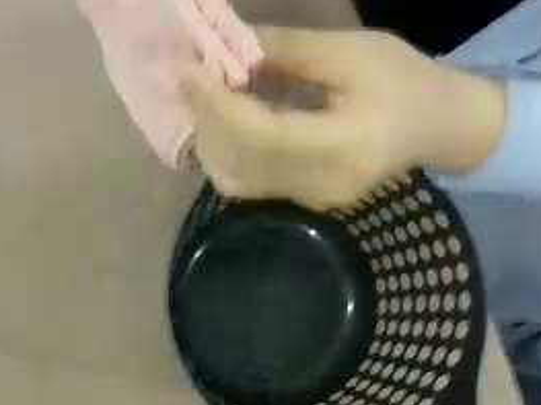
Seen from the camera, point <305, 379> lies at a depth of 71.2 cm.
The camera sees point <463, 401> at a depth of 52.5 cm.
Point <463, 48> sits 69.7 cm from the camera.
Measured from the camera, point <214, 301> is 70.3 cm away.
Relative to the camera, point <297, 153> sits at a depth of 38.7 cm.
